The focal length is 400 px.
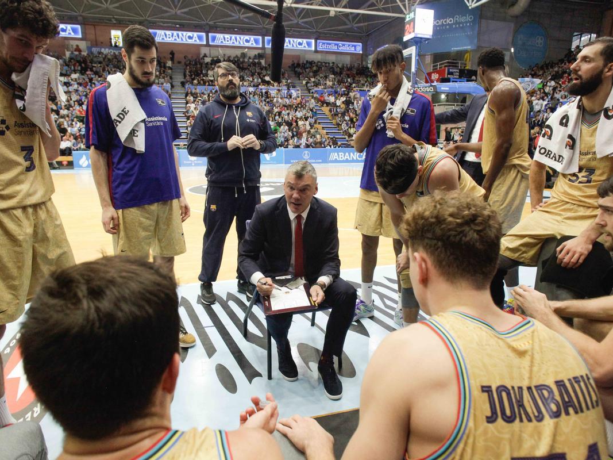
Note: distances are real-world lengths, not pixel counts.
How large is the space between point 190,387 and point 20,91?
176 cm

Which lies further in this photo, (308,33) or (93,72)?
(308,33)

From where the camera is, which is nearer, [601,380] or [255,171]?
[601,380]

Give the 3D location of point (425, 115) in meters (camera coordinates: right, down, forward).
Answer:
(0.94, -0.89, 3.18)

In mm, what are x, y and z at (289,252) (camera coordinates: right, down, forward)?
(-112, 148, 2688)

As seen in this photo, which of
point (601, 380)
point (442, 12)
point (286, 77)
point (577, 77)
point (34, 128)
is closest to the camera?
point (601, 380)

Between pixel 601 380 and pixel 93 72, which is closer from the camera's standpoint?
pixel 601 380

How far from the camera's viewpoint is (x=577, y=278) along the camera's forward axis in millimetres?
2082

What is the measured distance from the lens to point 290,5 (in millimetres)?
17380

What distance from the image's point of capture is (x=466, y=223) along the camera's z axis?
44.8 inches

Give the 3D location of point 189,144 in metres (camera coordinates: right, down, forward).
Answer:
(-1.01, -0.74, 3.47)

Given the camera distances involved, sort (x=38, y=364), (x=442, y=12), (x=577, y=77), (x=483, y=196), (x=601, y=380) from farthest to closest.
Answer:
(x=442, y=12) → (x=483, y=196) → (x=577, y=77) → (x=601, y=380) → (x=38, y=364)

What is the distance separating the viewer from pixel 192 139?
3.45 m

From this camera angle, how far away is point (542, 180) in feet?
9.13

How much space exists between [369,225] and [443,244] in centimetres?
209

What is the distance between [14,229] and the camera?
179cm

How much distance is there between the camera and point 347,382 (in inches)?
97.0

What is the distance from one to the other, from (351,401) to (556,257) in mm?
1357

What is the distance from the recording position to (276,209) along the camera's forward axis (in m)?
2.61

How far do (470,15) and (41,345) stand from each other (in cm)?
2167

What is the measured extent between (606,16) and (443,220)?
2544 centimetres

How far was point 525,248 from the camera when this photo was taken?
7.86ft

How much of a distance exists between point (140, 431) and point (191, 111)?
1924cm
